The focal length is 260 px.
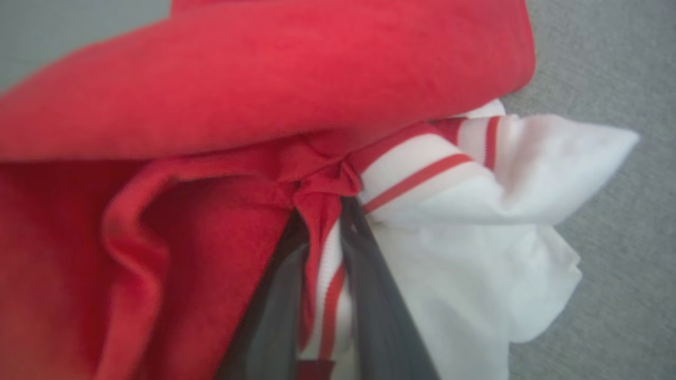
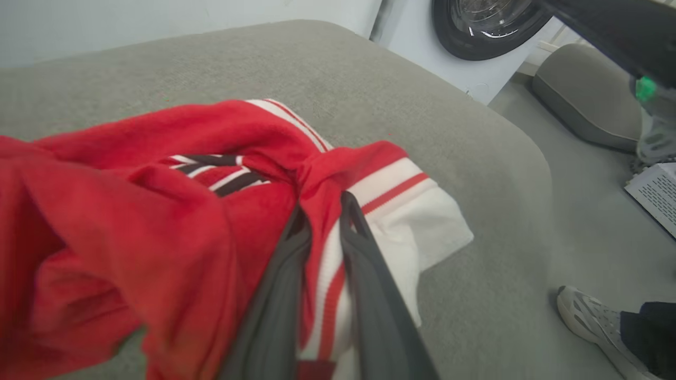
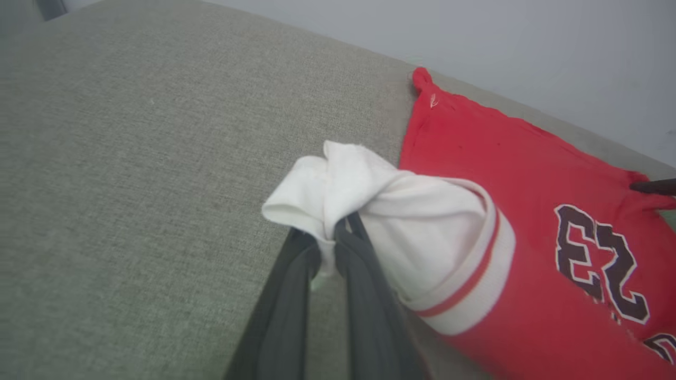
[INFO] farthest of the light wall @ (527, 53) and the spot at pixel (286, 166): light wall @ (527, 53)
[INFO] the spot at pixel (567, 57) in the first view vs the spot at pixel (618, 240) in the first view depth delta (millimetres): 30
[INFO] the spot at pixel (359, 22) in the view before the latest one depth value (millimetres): 863
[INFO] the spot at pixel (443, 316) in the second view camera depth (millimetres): 164
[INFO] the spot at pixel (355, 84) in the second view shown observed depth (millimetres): 325
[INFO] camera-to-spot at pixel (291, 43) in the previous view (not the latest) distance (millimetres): 364
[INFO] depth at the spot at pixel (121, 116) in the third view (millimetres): 182
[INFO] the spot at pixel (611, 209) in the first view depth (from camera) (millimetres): 126
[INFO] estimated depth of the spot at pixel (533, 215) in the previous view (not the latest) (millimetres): 266
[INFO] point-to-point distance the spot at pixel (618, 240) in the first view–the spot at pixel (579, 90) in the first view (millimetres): 87
